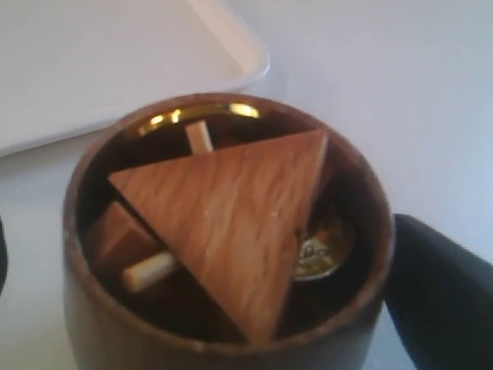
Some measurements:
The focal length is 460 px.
**Question:** I need to point straight at the triangular wooden block at (x=238, y=211). How much left/right, how much up/down, in cm? Use a full sentence.
**Answer:** To face the triangular wooden block at (x=238, y=211) head-on, the hand should translate 0.8 cm to the right and 2.8 cm up.

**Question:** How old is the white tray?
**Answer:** Can't tell from the photo.

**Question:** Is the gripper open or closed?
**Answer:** Open.

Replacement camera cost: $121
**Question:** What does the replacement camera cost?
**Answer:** The replacement camera costs $121.

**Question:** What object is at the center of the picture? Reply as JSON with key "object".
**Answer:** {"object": "triangular wooden block"}

